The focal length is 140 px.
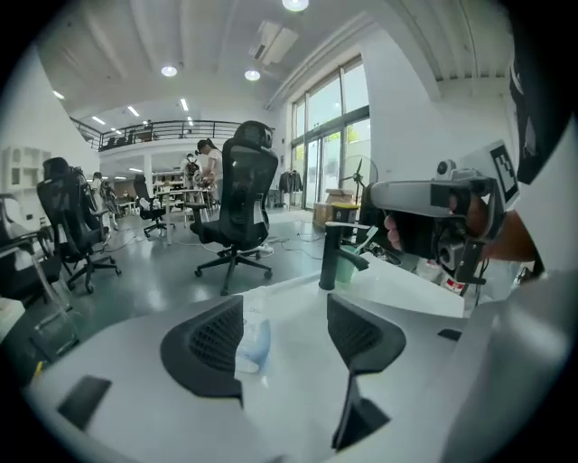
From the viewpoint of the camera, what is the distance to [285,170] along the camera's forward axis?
18.879 ft

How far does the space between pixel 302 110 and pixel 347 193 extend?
4.523m

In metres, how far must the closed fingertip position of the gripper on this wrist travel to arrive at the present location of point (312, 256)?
1.585

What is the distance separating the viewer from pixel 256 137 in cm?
78.5

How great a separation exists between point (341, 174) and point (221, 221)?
3.643m

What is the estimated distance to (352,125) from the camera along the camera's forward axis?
289.1 cm

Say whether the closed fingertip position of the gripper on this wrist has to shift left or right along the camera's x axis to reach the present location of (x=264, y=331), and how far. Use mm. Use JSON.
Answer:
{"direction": "left", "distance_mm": 52}

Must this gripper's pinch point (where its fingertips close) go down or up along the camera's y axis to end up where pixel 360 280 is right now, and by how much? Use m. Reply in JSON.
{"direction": "down", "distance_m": 0.111}

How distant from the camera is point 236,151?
70.8 cm

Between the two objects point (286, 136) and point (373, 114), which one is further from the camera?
point (286, 136)

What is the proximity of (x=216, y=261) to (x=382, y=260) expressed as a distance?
125.8cm

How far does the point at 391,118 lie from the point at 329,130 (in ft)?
7.182

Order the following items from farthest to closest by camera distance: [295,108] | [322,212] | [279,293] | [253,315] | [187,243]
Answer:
1. [295,108]
2. [322,212]
3. [187,243]
4. [279,293]
5. [253,315]

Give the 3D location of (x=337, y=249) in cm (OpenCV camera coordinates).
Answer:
(12.3, 4.7, 33.0)

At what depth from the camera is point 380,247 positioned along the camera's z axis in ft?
4.801

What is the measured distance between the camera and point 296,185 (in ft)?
17.452

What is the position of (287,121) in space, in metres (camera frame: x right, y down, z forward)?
(-0.029, -4.793, 5.097)

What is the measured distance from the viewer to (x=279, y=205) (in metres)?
5.839

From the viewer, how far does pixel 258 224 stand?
1.017 m

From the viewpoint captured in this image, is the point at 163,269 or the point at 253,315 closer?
the point at 253,315

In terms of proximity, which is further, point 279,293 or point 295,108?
point 295,108

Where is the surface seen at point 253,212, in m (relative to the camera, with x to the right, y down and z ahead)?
(-0.248, -0.123, 0.948)

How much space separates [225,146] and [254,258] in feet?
3.742

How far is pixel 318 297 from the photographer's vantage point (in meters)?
0.336

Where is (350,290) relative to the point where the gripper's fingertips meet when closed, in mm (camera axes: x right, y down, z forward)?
(173, 122, 247)

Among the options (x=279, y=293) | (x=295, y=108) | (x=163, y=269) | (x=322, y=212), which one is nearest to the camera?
(x=279, y=293)

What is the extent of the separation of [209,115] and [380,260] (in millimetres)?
7241
